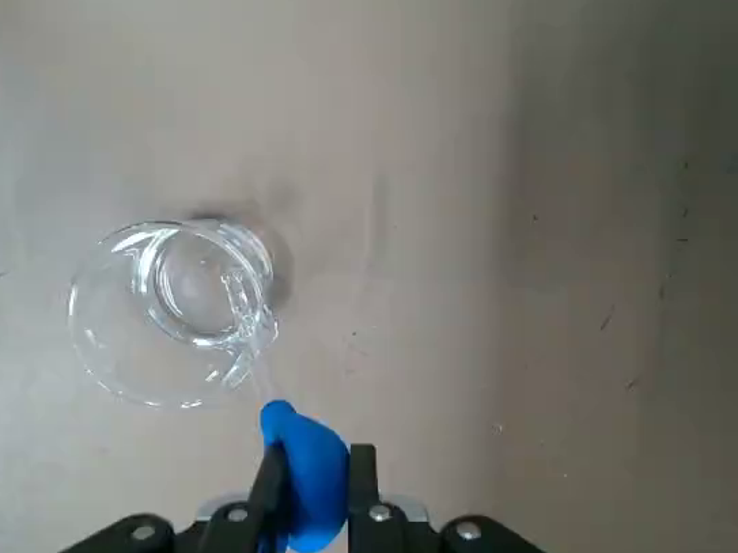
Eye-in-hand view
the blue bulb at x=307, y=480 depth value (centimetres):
13.5
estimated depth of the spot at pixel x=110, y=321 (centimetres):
35.7
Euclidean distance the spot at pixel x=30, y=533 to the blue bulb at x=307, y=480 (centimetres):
35.8
